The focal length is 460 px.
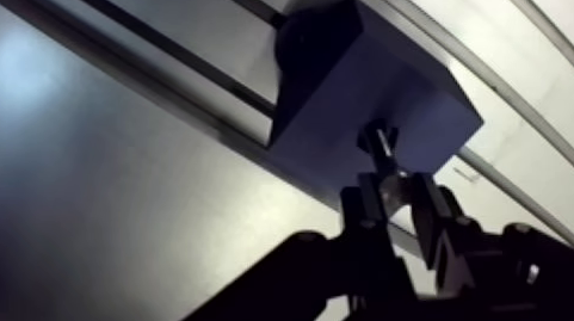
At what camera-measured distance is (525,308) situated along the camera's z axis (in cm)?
8.6

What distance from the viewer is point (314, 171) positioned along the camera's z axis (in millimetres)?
217

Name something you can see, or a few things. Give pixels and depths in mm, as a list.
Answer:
- blue-grey square block [347,73]: 192 mm

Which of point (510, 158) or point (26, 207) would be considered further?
point (26, 207)

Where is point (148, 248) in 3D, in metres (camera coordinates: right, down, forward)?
(-0.107, 0.068, 0.338)

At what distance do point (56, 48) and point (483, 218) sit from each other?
1.042 feet

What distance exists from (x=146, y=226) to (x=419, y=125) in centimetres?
21.5

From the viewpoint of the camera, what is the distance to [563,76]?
254 millimetres

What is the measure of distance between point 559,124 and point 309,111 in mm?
189

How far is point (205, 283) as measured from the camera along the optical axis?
0.35 metres

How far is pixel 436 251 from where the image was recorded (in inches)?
5.55

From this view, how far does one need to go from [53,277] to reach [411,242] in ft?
1.02

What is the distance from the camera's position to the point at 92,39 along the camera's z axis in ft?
0.86

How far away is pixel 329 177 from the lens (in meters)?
0.22

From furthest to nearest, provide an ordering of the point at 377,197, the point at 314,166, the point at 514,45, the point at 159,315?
the point at 159,315
the point at 514,45
the point at 314,166
the point at 377,197

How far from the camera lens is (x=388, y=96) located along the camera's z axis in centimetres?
19.6

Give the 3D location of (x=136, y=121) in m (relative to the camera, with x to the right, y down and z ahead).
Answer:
(-0.095, -0.024, 0.278)

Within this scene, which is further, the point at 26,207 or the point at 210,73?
the point at 26,207
